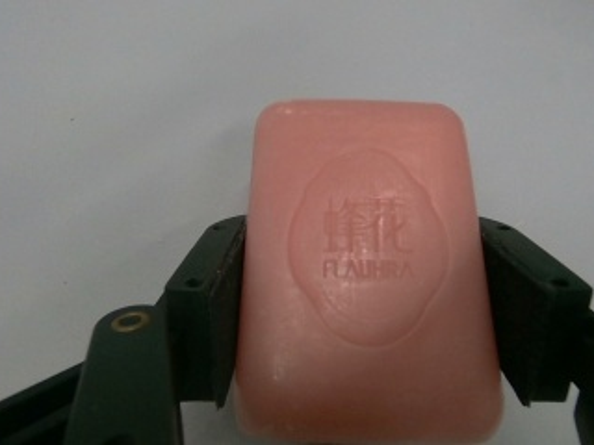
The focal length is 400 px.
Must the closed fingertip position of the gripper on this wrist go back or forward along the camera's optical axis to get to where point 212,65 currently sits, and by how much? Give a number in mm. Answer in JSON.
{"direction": "forward", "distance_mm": 23}

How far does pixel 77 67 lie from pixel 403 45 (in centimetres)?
11.1

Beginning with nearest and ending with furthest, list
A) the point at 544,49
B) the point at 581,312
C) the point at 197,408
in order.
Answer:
the point at 581,312, the point at 197,408, the point at 544,49

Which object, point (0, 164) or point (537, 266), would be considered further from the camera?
point (0, 164)

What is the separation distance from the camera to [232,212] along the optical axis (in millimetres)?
118

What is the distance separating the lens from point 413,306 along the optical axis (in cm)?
7.3

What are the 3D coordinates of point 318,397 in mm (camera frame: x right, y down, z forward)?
(4, 31, 70)

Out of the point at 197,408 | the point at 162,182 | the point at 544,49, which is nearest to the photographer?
the point at 197,408

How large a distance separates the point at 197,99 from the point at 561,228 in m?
0.120

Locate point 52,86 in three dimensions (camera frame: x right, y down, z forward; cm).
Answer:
(-7.8, -4.4, 13.2)

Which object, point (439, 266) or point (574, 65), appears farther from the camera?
point (574, 65)

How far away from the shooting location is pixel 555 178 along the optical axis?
0.124m

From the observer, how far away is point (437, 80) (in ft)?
0.448

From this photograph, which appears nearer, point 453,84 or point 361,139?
point 361,139

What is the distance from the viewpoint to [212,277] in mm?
71

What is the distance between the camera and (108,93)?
0.432 ft

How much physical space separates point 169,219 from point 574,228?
0.121 m

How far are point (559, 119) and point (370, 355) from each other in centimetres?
11.4

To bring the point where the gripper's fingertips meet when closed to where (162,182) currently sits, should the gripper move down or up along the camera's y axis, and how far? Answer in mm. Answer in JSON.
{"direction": "up", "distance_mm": 19}

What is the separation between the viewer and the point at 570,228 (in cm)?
11.8

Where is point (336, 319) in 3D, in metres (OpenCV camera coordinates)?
(0.007, 0.018, 0.073)

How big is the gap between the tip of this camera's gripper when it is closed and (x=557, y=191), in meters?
0.070

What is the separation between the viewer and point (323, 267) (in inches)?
2.96

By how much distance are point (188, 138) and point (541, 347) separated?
4.23 inches

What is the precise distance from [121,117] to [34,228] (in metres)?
0.042

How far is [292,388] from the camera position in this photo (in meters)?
0.071

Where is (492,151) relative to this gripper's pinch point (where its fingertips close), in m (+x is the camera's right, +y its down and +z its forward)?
(0.049, -0.031, 0.014)
